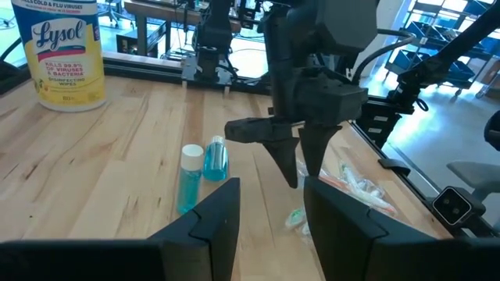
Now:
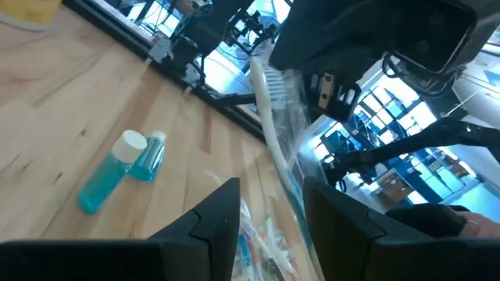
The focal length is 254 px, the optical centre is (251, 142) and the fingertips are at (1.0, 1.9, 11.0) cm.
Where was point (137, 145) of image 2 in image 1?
[196, 153]
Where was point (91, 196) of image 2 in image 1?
[185, 205]
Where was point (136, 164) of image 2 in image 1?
[208, 169]
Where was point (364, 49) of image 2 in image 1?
out of view
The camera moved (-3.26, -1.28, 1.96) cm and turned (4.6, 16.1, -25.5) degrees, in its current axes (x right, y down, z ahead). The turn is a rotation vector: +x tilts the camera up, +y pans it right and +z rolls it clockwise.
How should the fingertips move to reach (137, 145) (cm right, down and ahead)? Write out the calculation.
In image 1: (196, 153)
Lens distortion: small
With the camera's turn undone = (196, 153) rotated by (-4.6, -16.1, 25.5) degrees = (112, 131)
Disparity in x = 112 - 137 = -25 px
Pixels from centre = 112 - 251 = -139 px
Depth = (focal length * move right - pixels from centre * move ahead) / disparity = (254 * (-3.26) - (-139) * 1.96) / (-25) = (-828.04 - (-272.44)) / (-25) = -555.6 / (-25) = 22.2 cm
Right of the camera = (x - centre x) * depth / focal length = (137 - 251) * 22.2 / 254 = -10.0 cm
Down from the camera = (y - centre y) * depth / focal length = (145 - 142) * 22.2 / 254 = 0.3 cm
Offset = (right, down, depth) - fingertips = (-10.0, 0.3, 22.2) - (1.0, 1.9, 11.0) = (-11.0, -1.6, 11.2) cm
Between the fingers? no
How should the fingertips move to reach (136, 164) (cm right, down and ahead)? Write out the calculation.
In image 1: (208, 169)
Lens distortion: small
With the camera's turn undone = (208, 169) rotated by (-4.6, -16.1, 25.5) degrees = (117, 153)
Disparity in x = 117 - 136 = -19 px
Pixels from centre = 117 - 251 = -134 px
Depth = (focal length * move right - pixels from centre * move ahead) / disparity = (254 * (-3.26) - (-134) * 1.96) / (-19) = (-828.04 - (-262.64)) / (-19) = -565.4 / (-19) = 29.8 cm
Right of the camera: about -13.6 cm
Down from the camera: about 2.5 cm
Offset = (right, down, depth) - fingertips = (-13.6, 2.5, 29.8) - (1.0, 1.9, 11.0) = (-14.6, 0.6, 18.8) cm
Between the fingers? no
